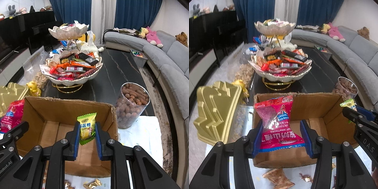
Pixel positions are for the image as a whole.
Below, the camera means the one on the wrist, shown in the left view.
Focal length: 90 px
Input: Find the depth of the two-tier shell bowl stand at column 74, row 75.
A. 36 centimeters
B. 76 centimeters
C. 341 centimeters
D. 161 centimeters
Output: A.
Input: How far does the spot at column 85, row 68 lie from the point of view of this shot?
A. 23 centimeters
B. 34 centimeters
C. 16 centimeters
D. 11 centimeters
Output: B.
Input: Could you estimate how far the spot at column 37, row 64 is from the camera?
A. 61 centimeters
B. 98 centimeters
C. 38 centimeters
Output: C.
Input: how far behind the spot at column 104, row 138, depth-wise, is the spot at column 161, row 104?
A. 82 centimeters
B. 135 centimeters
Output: A.
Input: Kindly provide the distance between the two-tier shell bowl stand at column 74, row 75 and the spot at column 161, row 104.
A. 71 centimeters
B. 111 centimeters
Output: B.
